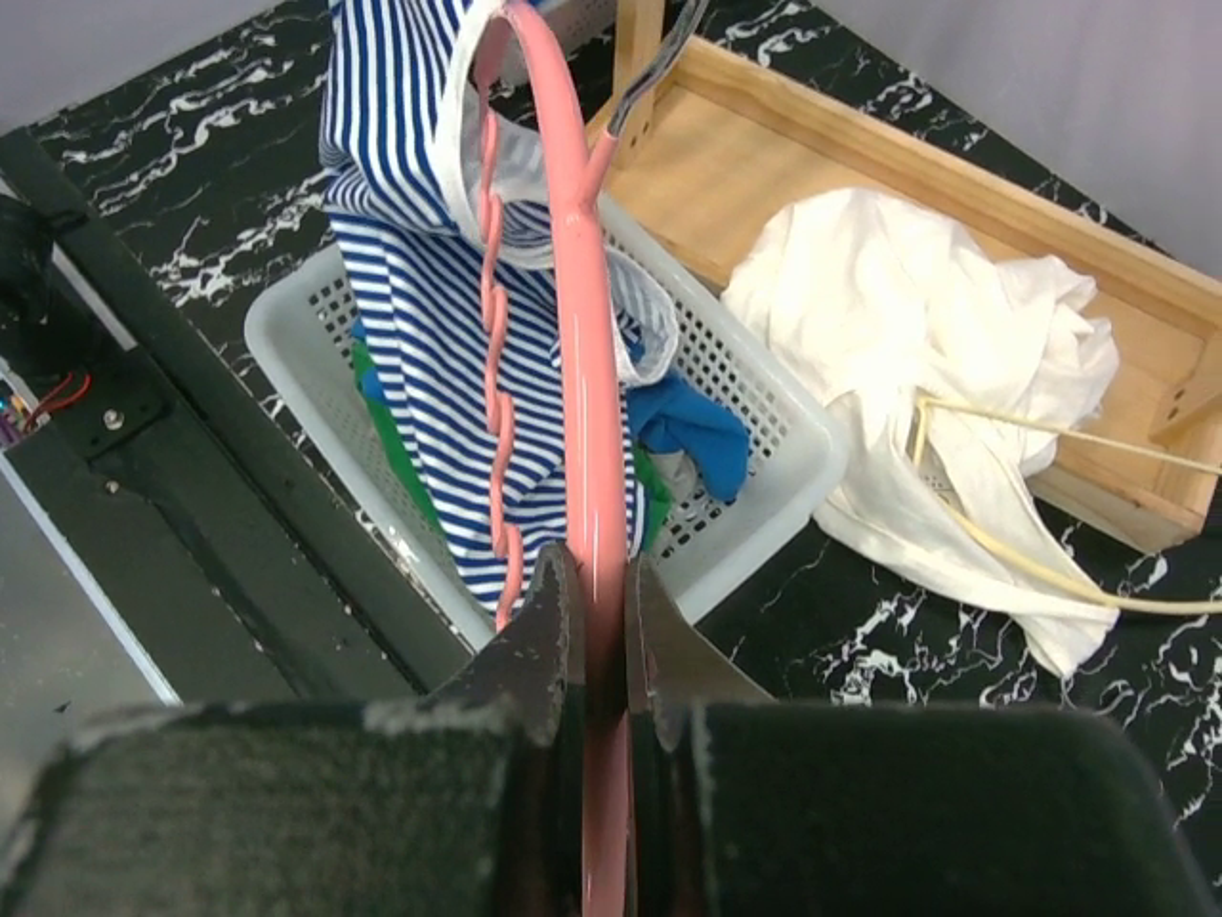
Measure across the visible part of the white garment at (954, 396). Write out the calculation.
Physical span: about 26.3 cm
Edges: (860, 551), (1039, 258)
Span in pixels = sqrt((1039 - 860)^2 + (551 - 258)^2) = 343 px
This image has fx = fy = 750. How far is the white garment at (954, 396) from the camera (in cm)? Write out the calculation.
Distance = focal length * physical span / span in pixels = 750 * 26.3 / 343 = 57.5 cm
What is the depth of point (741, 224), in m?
0.669
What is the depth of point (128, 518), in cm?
53.7
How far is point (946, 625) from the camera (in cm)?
54.3
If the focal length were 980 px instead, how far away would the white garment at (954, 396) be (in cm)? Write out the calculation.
Distance = focal length * physical span / span in pixels = 980 * 26.3 / 343 = 75.1 cm
